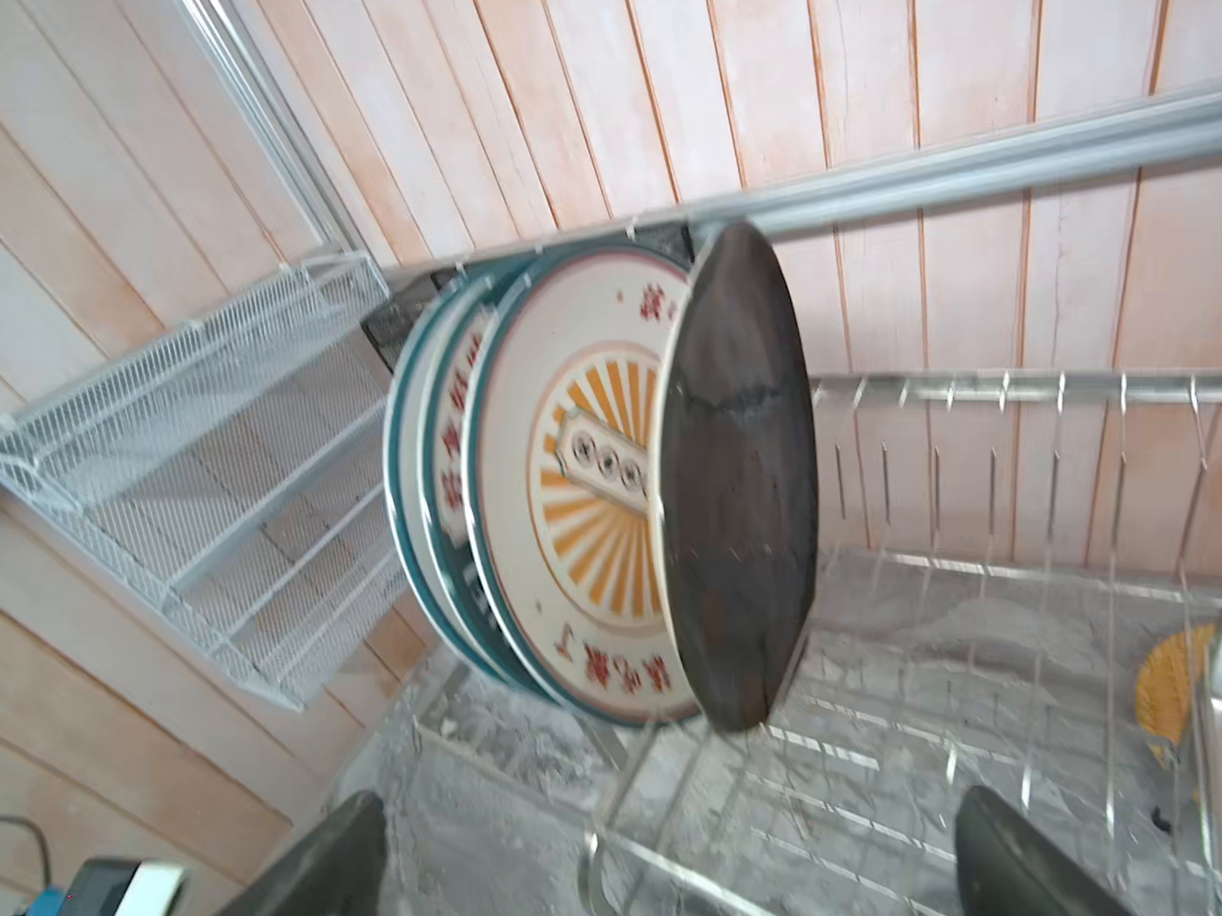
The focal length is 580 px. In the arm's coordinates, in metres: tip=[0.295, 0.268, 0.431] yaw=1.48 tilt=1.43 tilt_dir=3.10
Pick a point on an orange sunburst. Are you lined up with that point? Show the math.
Orange sunburst: pixel (588, 519)
Going straight down, the gripper lands: below the image
Offset right in the image ≈ -0.048 m
Offset up in the image ≈ 0.147 m
Image right, in the arm's axes = (cos(yaw), sin(yaw)) = (cos(1.48), sin(1.48)) = (0.091, 0.996)
Image up, in the arm's axes = (-sin(yaw), cos(yaw)) = (-0.996, 0.091)
Move = offset right × image right + offset up × image up = -0.048 × (0.091, 0.996) + 0.147 × (-0.996, 0.091) = (-0.151, -0.034) m
Goal = tip + move = (0.295, 0.268) + (-0.151, -0.034) = (0.144, 0.234) m
Length of the move = √((-0.151)² + (-0.034)²) = 0.155 m
Lined up (within 0.02 m)? 0.155 ≥ 0.02, so no
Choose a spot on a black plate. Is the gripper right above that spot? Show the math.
Black plate: pixel (738, 519)
Going straight down, the gripper lands: below the image
Offset right in the image ≈ 0.012 m
Offset up in the image ≈ 0.139 m
Image right, in the arm's axes = (cos(yaw), sin(yaw)) = (cos(1.48), sin(1.48)) = (0.091, 0.996)
Image up, in the arm's axes = (-sin(yaw), cos(yaw)) = (-0.996, 0.091)
Move = offset right × image right + offset up × image up = 0.012 × (0.091, 0.996) + 0.139 × (-0.996, 0.091) = (-0.137, 0.025) m
Goal = tip + move = (0.295, 0.268) + (-0.137, 0.025) = (0.158, 0.293) m
Length of the move = √((-0.137)² + 0.025²) = 0.139 m
Lined up (within 0.02 m)? 0.139 ≥ 0.02, so no
